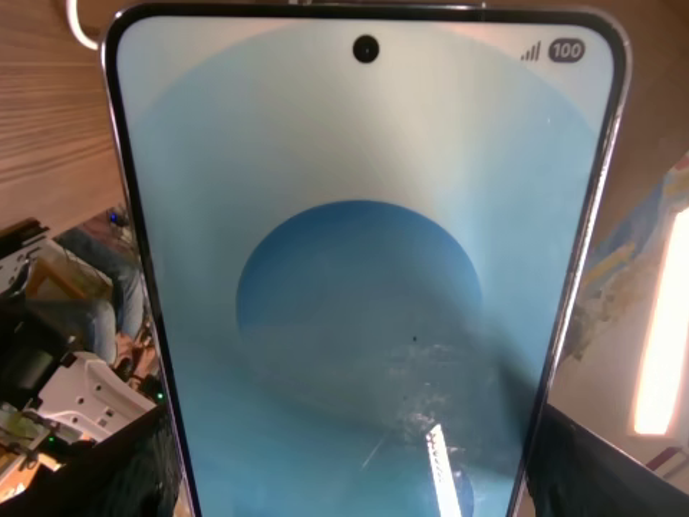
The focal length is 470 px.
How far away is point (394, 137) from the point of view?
6.7 centimetres

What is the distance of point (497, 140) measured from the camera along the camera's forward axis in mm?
66

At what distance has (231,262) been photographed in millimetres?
76

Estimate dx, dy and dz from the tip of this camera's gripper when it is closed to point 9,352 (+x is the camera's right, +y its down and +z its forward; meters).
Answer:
(-0.328, 0.057, 0.363)

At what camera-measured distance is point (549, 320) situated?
0.257 ft

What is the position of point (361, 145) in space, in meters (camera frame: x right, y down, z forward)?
(0.002, -0.016, 0.068)

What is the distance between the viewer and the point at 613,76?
0.062 m

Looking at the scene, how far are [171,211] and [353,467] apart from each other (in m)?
0.062

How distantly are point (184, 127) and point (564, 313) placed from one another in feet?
0.222

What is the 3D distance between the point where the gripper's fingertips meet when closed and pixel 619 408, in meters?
2.781

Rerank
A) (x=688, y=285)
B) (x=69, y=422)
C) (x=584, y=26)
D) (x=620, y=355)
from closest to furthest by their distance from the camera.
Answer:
1. (x=584, y=26)
2. (x=69, y=422)
3. (x=688, y=285)
4. (x=620, y=355)

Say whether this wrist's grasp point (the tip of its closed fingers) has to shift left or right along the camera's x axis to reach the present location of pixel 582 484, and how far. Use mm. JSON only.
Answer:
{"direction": "right", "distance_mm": 36}

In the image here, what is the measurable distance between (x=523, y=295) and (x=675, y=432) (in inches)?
98.76

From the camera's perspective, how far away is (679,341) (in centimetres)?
195.3

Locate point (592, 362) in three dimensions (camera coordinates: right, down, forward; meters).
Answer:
(1.404, 0.590, 2.579)

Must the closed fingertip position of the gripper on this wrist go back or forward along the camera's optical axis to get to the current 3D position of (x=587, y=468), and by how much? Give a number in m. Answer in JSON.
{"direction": "back", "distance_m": 0.025}

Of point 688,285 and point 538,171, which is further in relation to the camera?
point 688,285

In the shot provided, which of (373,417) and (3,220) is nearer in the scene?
(373,417)

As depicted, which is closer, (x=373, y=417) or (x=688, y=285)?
(x=373, y=417)

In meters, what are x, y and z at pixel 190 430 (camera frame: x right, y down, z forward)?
(-0.030, 0.033, 0.091)

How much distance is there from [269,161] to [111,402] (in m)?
0.478

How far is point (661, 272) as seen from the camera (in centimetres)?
217.2

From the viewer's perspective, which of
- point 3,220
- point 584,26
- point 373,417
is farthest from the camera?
point 3,220

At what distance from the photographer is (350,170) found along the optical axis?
0.227 ft

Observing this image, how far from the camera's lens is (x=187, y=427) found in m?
0.091
